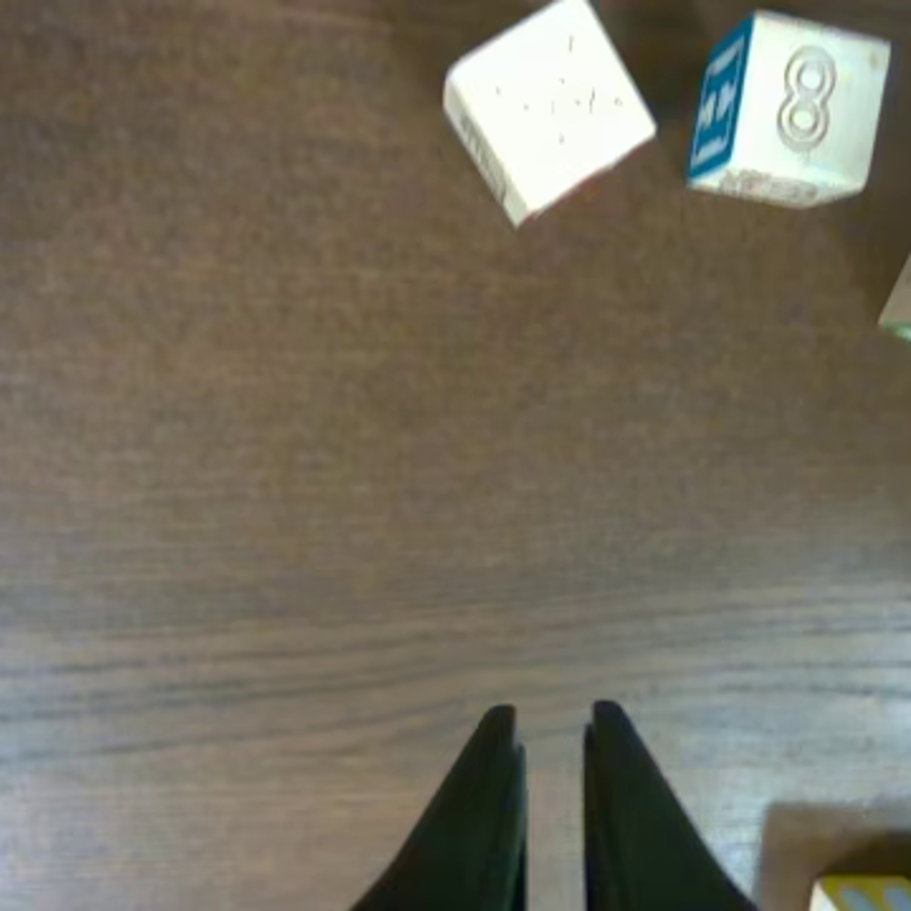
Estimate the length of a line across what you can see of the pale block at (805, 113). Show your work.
Actual size ≈ 3.8 cm
Edges: (703, 95), (877, 127)
Size in pixels = √((877 - 703)² + (127 - 95)²) = 177 px
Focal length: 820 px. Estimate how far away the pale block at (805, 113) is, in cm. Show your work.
Depth = focal length × actual size / size in pixels = 820 × 3.8 / 177 = 17.6 cm
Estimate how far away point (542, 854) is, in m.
0.215
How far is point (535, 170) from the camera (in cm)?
16.1
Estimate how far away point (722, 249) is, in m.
0.200
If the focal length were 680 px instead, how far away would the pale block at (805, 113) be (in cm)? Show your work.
Depth = focal length × actual size / size in pixels = 680 × 3.8 / 177 = 14.6 cm
